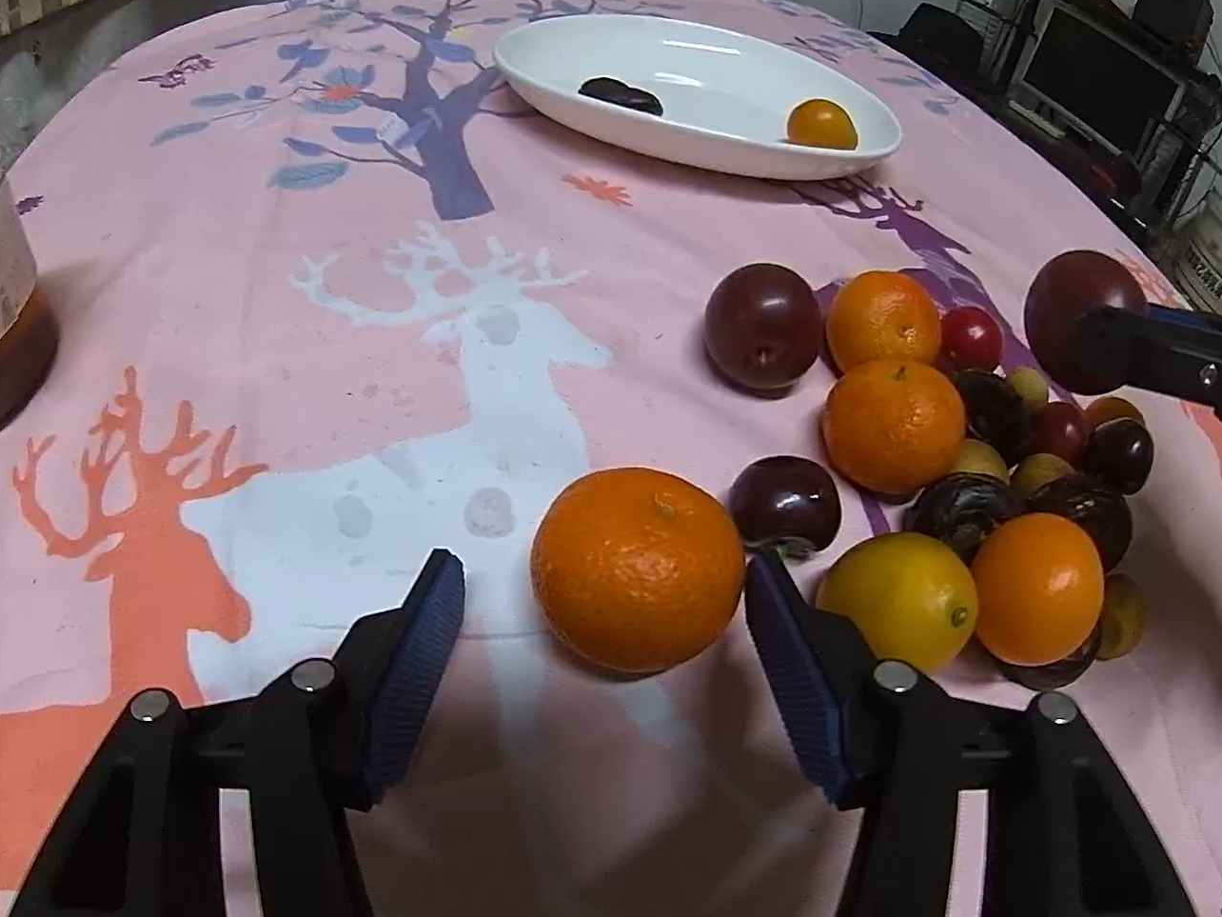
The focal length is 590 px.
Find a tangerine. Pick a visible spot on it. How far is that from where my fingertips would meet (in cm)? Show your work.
Where the fingertips would meet: at (601, 570), depth: about 13.1 cm
Tangerine: at (637, 568), depth: about 10.5 cm
Forward = object depth - fingertip depth = 10.5 - 13.1 = -2.6 cm
Right of the fingertips: about 0.7 cm
Down from the fingertips: about -0.7 cm
Total distance = sqrt(forward^2 + right^2 + down^2) = sqrt((-2.6)^2 + 0.7^2 + (-0.7)^2) = 2.8 cm
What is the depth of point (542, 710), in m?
0.116
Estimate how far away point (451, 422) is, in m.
0.163
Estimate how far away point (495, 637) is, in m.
0.126
